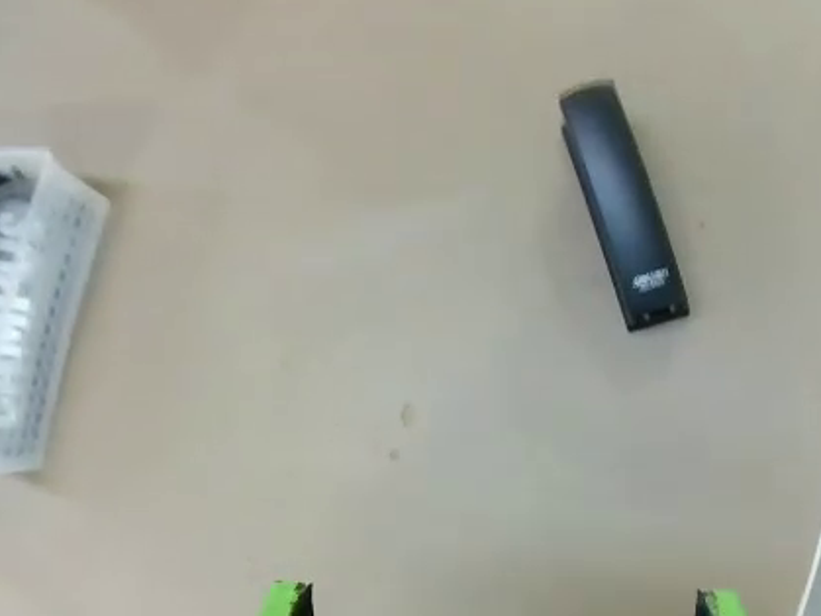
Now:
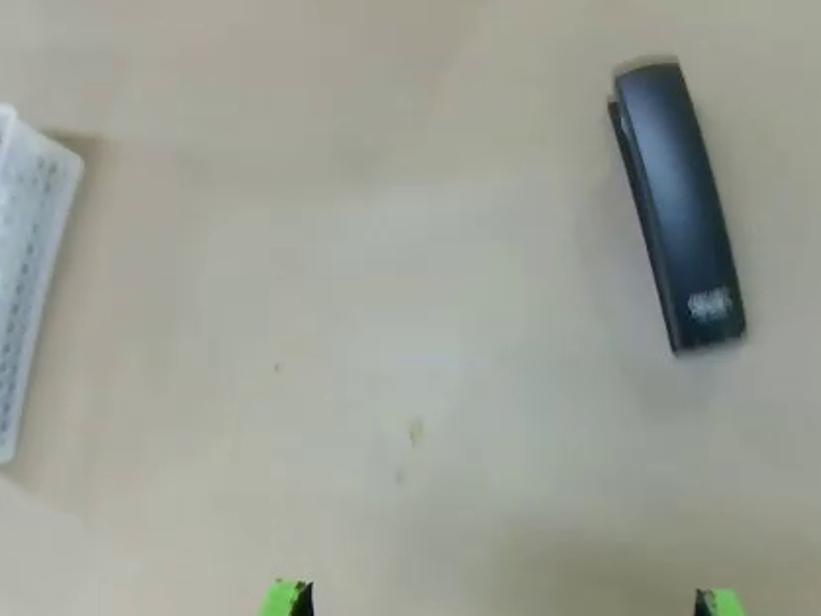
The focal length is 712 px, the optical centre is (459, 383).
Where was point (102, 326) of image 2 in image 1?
[127, 345]
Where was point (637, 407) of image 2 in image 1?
[600, 385]
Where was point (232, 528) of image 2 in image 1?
[245, 518]
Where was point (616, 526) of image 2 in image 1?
[587, 494]
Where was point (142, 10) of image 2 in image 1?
[157, 68]
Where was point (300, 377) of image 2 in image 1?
[304, 379]
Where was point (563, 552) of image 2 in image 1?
[541, 520]
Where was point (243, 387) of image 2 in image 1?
[254, 390]
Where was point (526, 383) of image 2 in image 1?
[501, 371]
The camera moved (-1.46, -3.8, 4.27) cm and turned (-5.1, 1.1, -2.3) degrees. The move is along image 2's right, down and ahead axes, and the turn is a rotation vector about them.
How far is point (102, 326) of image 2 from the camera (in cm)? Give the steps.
In image 1: (127, 345)
Lens distortion: too large to triangulate
Estimated depth ≈ 37.5 cm
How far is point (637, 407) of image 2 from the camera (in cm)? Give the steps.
In image 1: (600, 385)
Lens distortion: small
Without the rotation = (600, 385) rotated by (5.1, -1.1, 2.3) degrees = (587, 327)
Shift in y = 327 - 407 = -80 px
Pixels from centre = 327 - 383 = -56 px
Depth = (focal length * move down - pixels from centre * move ahead) / shift = (712 * (-3.8) - (-56) * 4.27) / (-80) = (-2705.6 - (-239.12)) / (-80) = -2466.48 / (-80) = 30.8 cm
